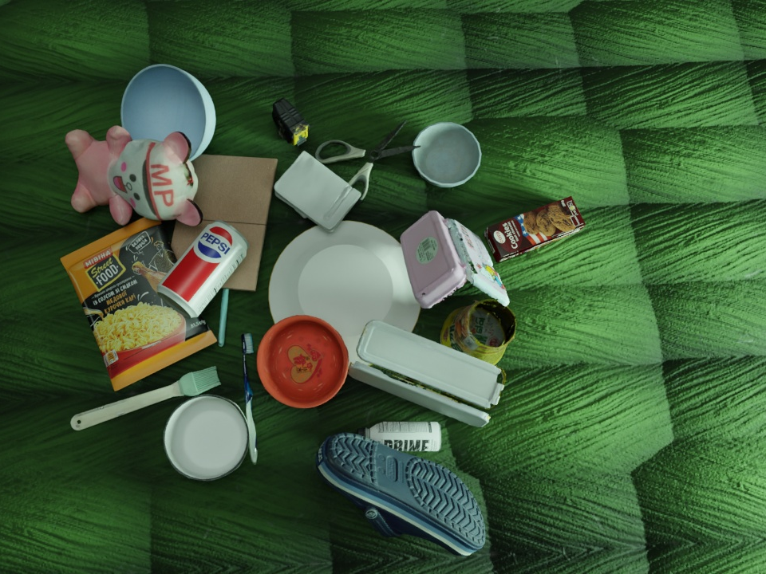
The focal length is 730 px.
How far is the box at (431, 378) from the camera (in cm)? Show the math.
Edge pixels: (356, 345), (498, 402)
Real size ≈ 21.5 cm
Apparent size = √((498 - 356)² + (402 - 345)²) = 153 px
Distance = focal length × real size / apparent size = 730 × 21.5 / 153 = 102.6 cm
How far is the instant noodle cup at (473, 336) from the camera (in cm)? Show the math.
Edge pixels: (448, 315), (512, 340)
Real size ≈ 9.6 cm
Apparent size = √((512 - 448)² + (340 - 315)²) = 69 px
Distance = focal length × real size / apparent size = 730 × 9.6 / 69 = 101.6 cm
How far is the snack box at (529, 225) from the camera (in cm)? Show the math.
Edge pixels: (490, 246), (579, 210)
Real size ≈ 14.7 cm
Apparent size = √((579 - 490)² + (246 - 210)²) = 96 px
Distance = focal length × real size / apparent size = 730 × 14.7 / 96 = 111.8 cm
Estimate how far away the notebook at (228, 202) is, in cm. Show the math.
Edge pixels: (252, 157), (229, 289)
Real size ≈ 20.2 cm
Apparent size = √((252 - 229)² + (289 - 157)²) = 134 px
Distance = focal length × real size / apparent size = 730 × 20.2 / 134 = 110.0 cm
